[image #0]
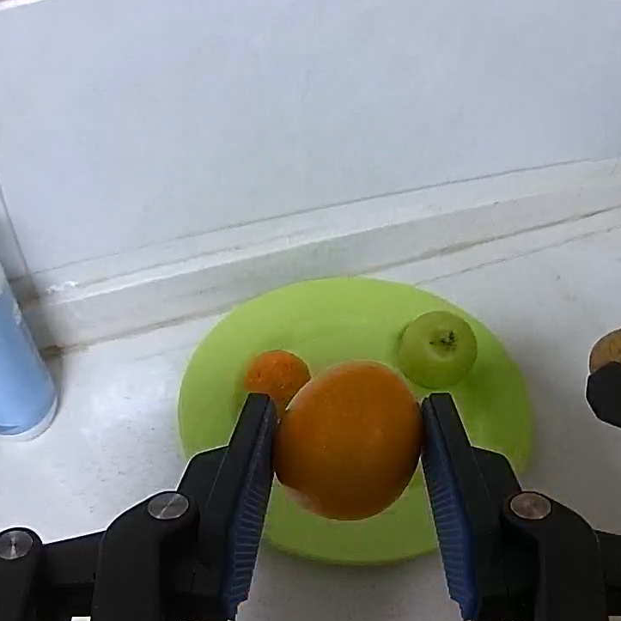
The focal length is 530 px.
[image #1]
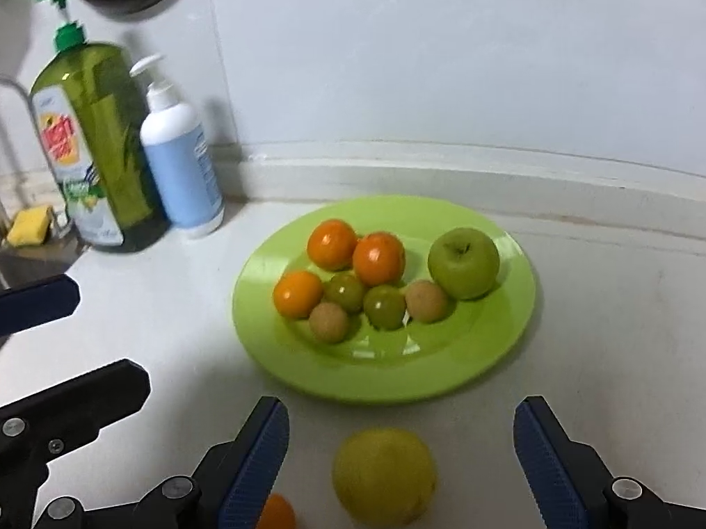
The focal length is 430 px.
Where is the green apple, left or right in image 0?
right

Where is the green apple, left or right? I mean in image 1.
right

